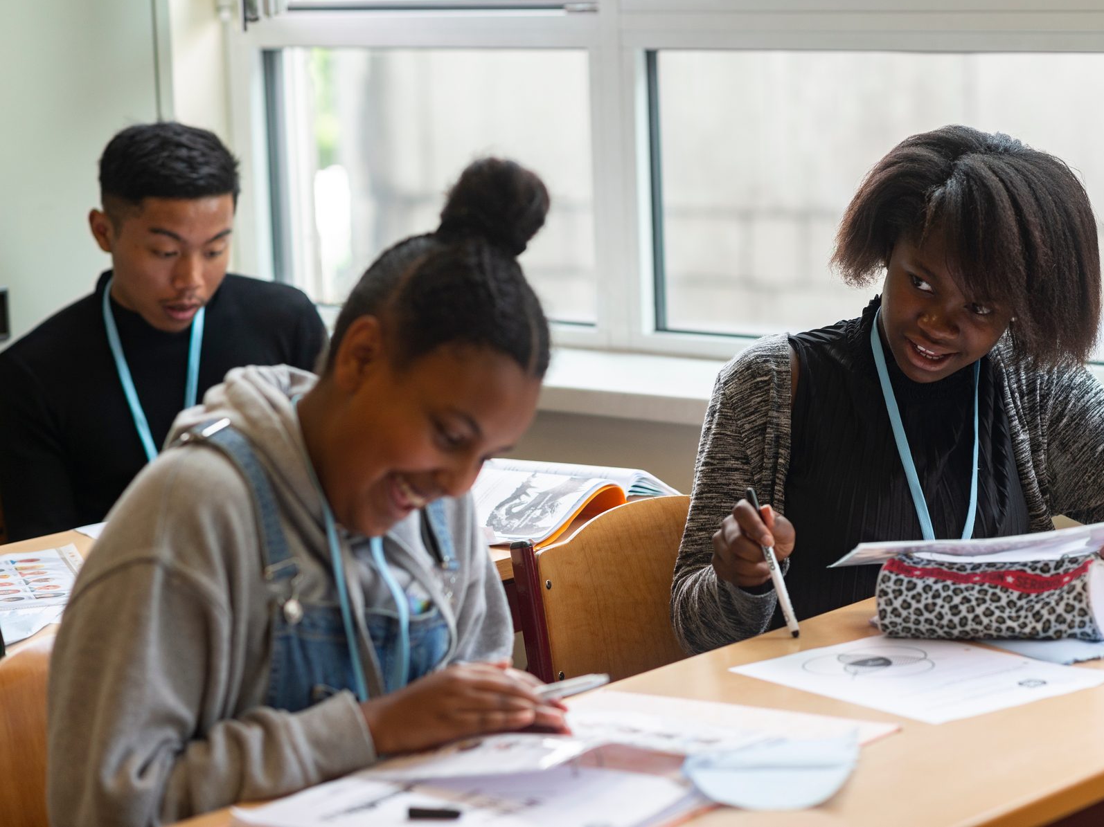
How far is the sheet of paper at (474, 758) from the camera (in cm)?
288.7
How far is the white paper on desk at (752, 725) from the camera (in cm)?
299.7
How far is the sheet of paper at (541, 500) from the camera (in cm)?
377.0
